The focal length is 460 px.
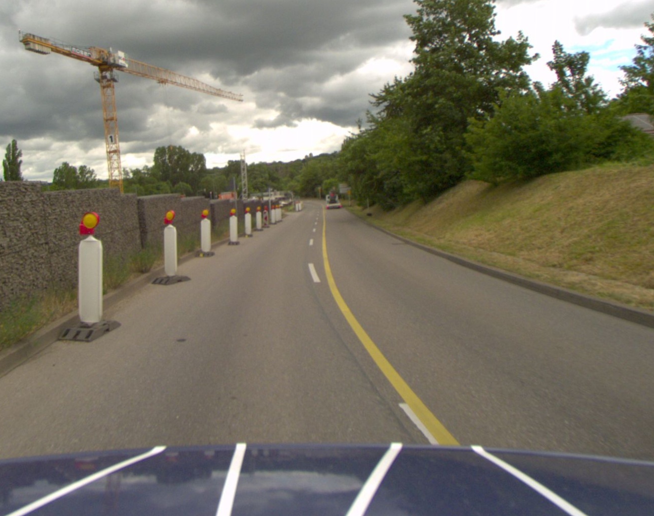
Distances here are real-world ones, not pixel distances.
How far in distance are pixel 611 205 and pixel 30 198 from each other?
13444 millimetres

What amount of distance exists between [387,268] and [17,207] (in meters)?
8.92

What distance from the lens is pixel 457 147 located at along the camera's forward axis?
27.1 m

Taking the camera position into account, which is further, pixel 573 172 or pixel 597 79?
pixel 597 79

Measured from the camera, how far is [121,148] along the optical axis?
65.7m

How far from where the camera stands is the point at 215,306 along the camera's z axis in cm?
780

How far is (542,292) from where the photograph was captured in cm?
884

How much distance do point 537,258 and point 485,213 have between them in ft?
25.3

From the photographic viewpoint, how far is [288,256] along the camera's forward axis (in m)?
15.5

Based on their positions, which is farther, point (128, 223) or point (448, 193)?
point (448, 193)

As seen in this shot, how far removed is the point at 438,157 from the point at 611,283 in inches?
760

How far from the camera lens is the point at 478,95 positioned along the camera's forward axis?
27.4 m

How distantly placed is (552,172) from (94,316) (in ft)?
62.9

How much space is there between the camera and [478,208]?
71.4ft

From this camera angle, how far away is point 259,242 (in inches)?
856

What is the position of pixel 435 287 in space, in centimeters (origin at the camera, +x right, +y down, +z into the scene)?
(204, 56, 991)

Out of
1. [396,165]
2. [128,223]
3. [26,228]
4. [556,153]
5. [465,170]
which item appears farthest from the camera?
[396,165]

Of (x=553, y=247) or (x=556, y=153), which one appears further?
(x=556, y=153)

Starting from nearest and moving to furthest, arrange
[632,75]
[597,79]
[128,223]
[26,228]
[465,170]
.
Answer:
[26,228]
[128,223]
[632,75]
[597,79]
[465,170]

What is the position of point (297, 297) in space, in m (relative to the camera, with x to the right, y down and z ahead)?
(-0.64, 0.71, 8.73)

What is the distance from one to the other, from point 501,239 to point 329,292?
320 inches

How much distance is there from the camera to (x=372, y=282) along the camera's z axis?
1044cm

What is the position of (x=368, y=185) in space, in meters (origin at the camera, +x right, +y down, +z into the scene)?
(3.58, -7.13, 45.40)
